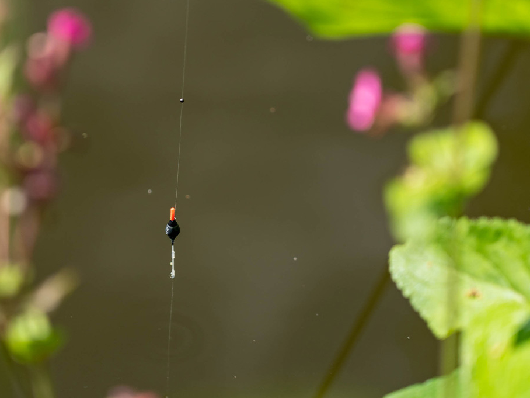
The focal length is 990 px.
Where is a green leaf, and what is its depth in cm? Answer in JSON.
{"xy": [439, 177], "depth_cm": 29.4}
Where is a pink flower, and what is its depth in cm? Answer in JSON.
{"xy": [364, 100], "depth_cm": 29.9}
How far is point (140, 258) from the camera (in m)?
0.328
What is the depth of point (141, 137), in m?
0.336
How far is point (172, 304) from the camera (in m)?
0.323
